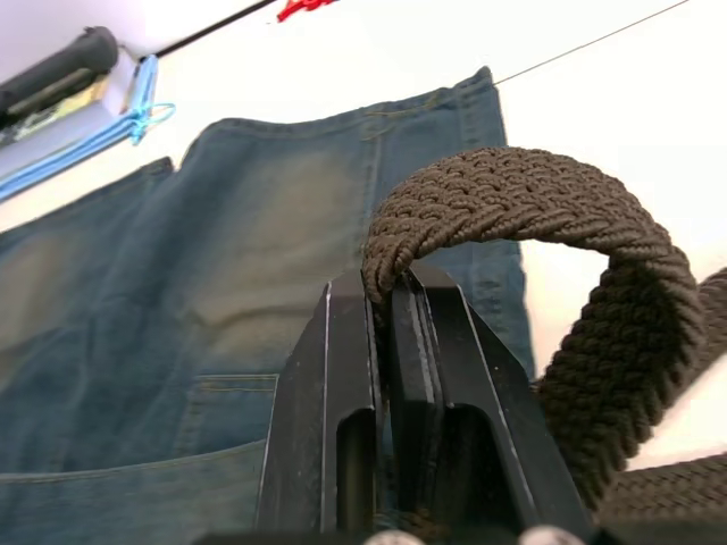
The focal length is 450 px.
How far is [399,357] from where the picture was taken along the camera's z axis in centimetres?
6.4

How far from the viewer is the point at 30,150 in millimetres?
519

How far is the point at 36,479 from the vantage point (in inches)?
8.84

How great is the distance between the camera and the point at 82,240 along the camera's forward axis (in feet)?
1.251

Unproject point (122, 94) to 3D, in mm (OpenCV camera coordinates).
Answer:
(-298, -212, 545)

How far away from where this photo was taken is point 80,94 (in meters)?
0.529

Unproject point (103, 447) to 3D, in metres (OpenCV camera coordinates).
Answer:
(-0.132, 0.092, 0.223)

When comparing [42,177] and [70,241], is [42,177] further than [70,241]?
Yes

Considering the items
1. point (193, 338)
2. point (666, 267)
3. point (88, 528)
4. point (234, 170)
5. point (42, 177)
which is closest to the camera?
point (666, 267)

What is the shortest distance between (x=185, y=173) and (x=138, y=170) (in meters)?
0.083

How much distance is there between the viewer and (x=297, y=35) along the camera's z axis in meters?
0.501

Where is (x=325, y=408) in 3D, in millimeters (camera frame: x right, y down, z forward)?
(-5, 19, 59)

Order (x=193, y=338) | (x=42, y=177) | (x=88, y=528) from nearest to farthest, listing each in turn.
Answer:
(x=88, y=528)
(x=193, y=338)
(x=42, y=177)

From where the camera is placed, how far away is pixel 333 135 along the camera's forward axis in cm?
34.2

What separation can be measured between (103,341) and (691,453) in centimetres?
30.2

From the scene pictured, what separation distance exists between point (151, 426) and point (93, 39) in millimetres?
508

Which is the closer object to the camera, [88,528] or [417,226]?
[417,226]

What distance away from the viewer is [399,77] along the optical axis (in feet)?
1.197

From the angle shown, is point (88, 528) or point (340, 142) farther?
point (340, 142)

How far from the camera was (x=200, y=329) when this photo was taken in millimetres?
260

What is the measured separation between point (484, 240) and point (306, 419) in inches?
1.51

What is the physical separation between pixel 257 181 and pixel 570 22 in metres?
0.264

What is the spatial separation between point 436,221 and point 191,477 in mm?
181
